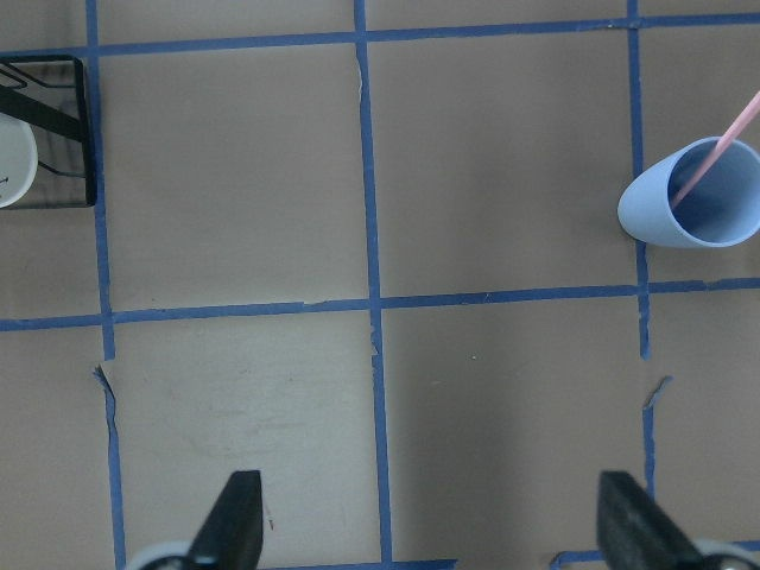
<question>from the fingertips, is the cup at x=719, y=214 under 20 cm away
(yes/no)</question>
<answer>no</answer>
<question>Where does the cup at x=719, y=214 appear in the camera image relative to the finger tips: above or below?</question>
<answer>above</answer>
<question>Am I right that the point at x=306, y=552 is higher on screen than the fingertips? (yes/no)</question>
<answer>no</answer>
